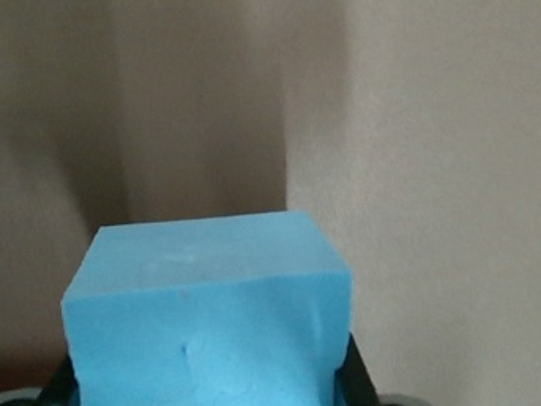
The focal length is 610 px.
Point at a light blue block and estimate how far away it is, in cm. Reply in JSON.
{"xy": [207, 326], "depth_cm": 12.9}
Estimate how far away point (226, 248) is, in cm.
15.0
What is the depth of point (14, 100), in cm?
18.7
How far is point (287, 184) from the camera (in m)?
0.203
